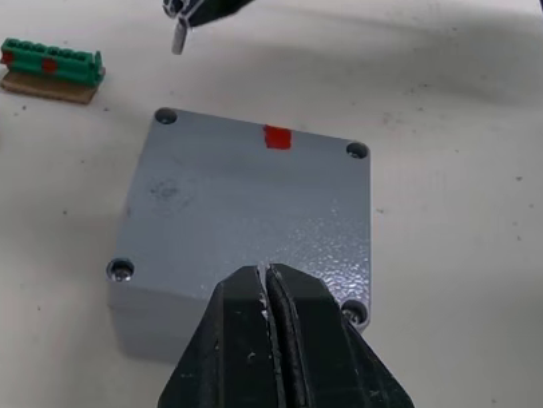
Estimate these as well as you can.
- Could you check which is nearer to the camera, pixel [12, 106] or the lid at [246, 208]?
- the lid at [246, 208]
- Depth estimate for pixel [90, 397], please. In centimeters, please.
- 17.1 centimeters
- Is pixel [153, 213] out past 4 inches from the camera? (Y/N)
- Y
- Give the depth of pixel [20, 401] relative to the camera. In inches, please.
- 6.5 inches
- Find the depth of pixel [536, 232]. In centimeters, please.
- 25.7 centimeters
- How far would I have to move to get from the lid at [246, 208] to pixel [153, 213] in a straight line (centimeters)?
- 2.9 centimeters
